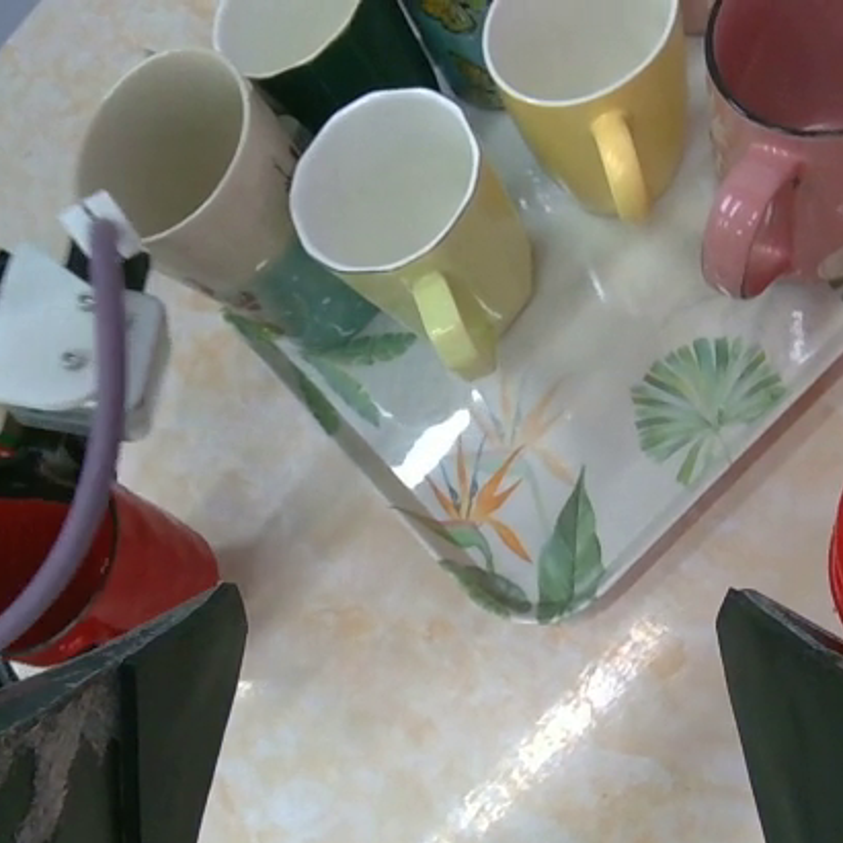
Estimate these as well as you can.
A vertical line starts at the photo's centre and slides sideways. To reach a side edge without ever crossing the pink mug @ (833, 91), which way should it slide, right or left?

Left.

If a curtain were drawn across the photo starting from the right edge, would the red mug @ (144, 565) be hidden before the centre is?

No.

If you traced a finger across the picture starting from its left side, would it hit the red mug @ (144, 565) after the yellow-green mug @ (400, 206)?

No.

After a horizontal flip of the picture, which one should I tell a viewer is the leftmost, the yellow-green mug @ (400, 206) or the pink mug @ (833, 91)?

The pink mug.

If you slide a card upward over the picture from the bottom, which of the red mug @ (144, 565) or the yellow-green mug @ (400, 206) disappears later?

The yellow-green mug.

